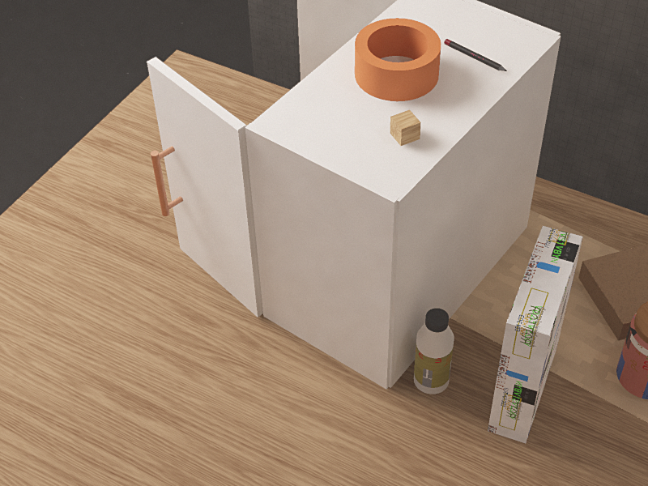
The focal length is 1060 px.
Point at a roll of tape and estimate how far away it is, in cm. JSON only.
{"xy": [402, 44], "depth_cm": 135.8}
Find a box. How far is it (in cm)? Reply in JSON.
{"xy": [533, 333], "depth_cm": 123.3}
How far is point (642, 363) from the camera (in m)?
1.387
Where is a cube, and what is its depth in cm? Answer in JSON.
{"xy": [405, 127], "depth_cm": 123.7}
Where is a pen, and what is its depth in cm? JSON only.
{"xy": [474, 55], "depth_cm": 135.8}
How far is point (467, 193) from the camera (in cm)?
136.8
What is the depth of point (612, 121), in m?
1.915
